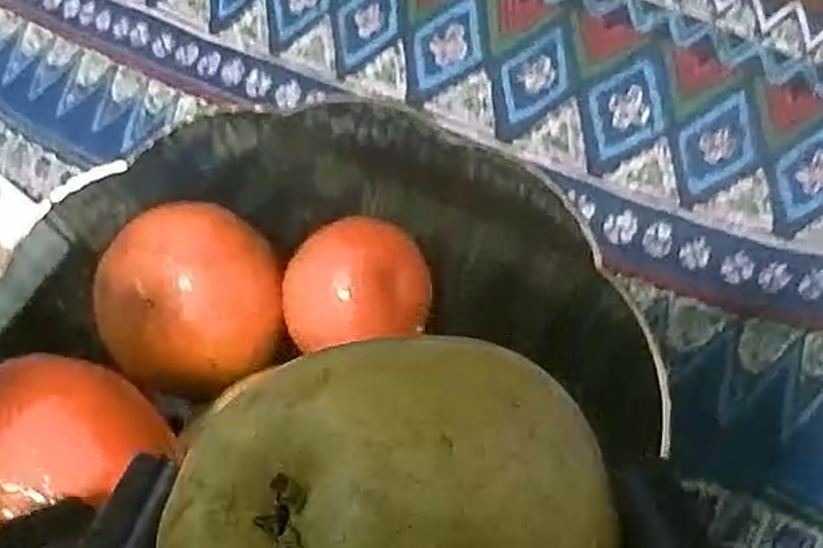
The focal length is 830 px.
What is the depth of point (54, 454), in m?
0.161
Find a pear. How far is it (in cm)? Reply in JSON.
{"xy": [392, 525], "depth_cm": 8.9}
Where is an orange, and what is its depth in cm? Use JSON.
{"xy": [191, 290], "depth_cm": 24.6}
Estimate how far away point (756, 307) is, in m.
0.233
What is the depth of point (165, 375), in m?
0.250
